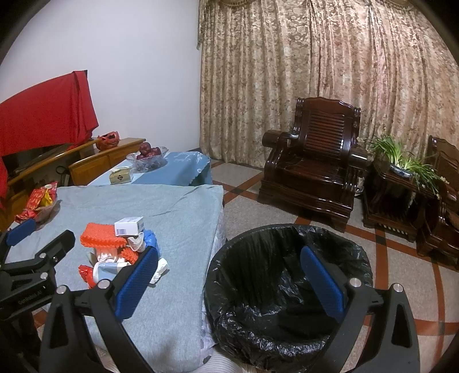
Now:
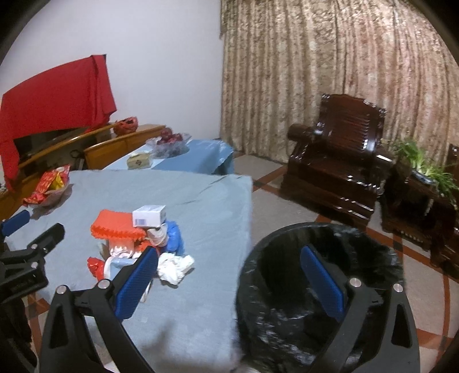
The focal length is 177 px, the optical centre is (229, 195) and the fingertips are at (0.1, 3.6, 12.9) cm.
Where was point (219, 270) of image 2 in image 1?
[189, 270]
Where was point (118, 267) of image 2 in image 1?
[106, 271]
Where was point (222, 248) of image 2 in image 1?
[193, 251]
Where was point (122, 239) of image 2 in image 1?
[107, 246]
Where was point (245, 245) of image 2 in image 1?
[213, 248]
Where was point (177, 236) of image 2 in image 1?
[153, 243]
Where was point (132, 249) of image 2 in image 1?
[115, 255]
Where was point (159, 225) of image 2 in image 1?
[137, 233]
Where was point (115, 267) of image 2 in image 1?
[102, 271]
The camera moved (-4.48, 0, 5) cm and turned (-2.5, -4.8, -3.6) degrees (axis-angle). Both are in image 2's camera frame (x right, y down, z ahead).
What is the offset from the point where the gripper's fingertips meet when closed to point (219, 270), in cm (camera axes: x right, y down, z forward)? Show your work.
Match in image 1: (189, 270)
Lens distortion: too large to triangulate
Depth ~ 30.3 cm
Right of the camera ~ -1.9 cm
Down from the camera ~ 13.7 cm
From the fingertips = (right, down, depth) - fingertips = (-1.9, 13.7, 30.3) - (0.1, 3.6, 12.9) = (-2.0, 10.1, 17.4) cm
If I closed now, would that point be between the fingertips? no
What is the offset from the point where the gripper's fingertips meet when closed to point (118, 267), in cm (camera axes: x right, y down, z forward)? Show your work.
Match in image 1: (106, 271)
Lens distortion: too large to triangulate
Depth ~ 23.3 cm
Right of the camera ~ -18.4 cm
Down from the camera ~ 11.9 cm
From the fingertips = (right, down, depth) - fingertips = (-18.4, 11.9, 23.3) - (0.1, 3.6, 12.9) = (-18.5, 8.3, 10.4) cm
If I closed now, would that point be between the fingertips? no
